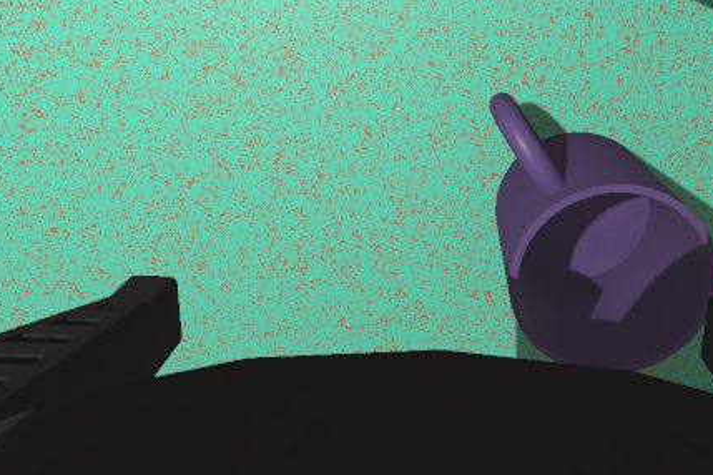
(1) sideways move needed to align with the mug? [cm] Answer in JSON. Use signs: + is right.
Solution: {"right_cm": 7.0}
(2) How far forward of the tool tip is the mug, along the tool axis? [cm] Answer in JSON.
Solution: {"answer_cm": 18.4}
(3) Find the distance between pixel (x=348, y=122) and the camera. [cm] Answer in JSON.
Solution: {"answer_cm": 28.9}
(4) lateral offset of pixel (x=348, y=122) from the gripper fingers? [cm] Answer in JSON. Count right as positive.
Solution: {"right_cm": -4.6}
